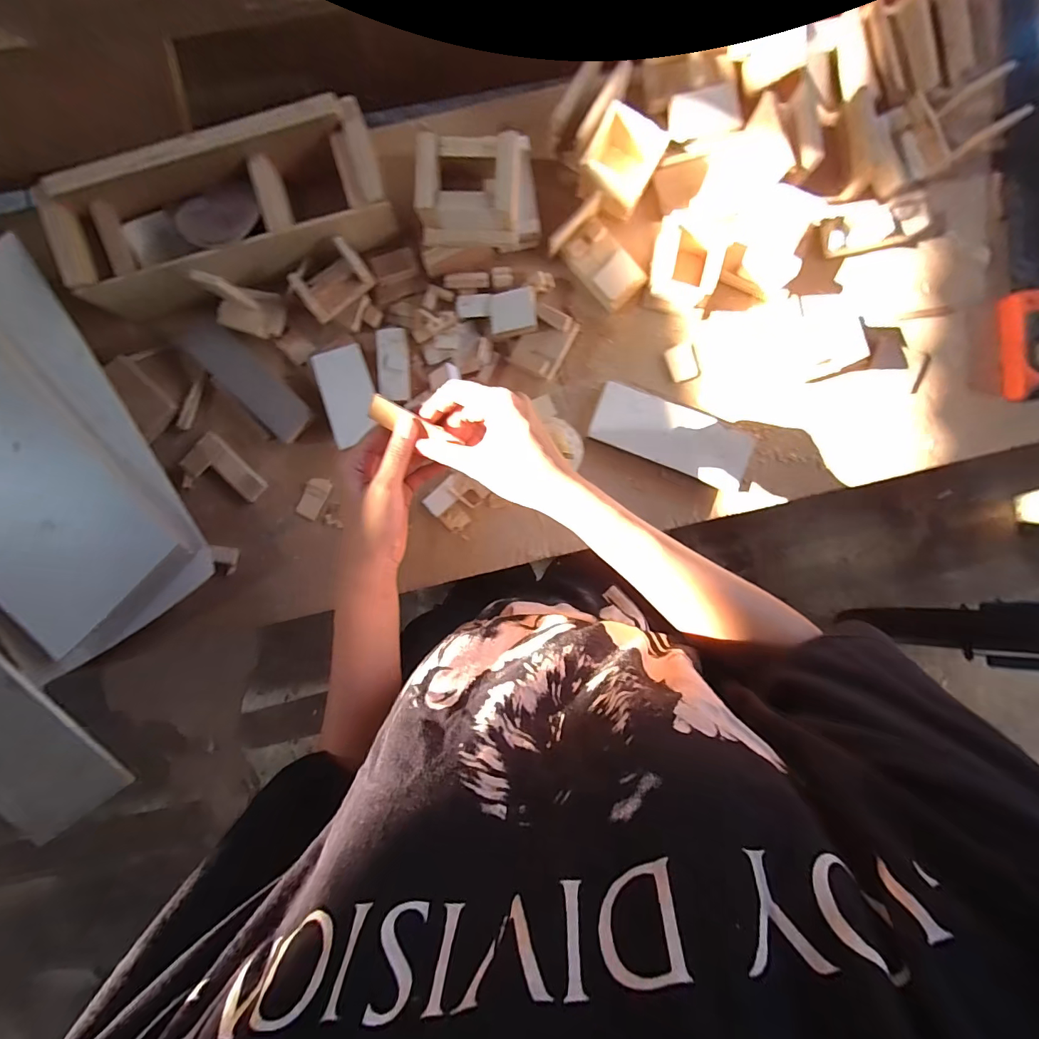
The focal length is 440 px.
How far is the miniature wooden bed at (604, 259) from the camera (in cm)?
50.6
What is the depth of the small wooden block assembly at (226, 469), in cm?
52.3
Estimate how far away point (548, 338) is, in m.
0.498
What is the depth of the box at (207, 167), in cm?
46.1
